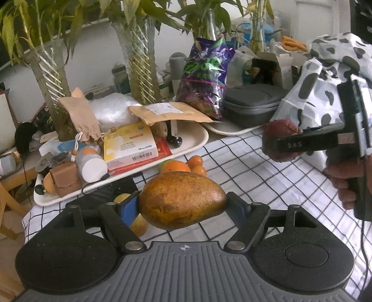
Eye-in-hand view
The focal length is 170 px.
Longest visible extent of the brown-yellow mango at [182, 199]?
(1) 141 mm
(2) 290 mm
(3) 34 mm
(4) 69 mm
(4)
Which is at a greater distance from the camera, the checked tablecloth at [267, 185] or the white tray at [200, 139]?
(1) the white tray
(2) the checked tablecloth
(1)
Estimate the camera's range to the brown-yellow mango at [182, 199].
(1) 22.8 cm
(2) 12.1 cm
(2)
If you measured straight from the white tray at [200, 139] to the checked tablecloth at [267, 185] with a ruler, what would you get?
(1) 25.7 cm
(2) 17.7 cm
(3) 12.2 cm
(2)
